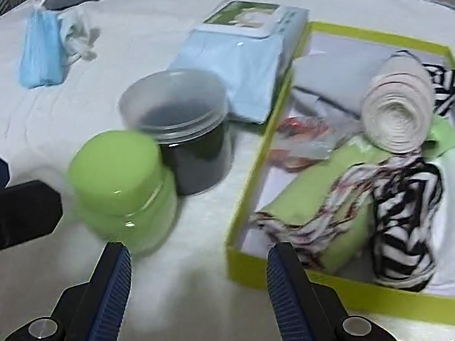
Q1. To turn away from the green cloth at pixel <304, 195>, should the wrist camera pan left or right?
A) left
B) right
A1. A)

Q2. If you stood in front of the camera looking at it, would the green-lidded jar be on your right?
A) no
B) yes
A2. B)

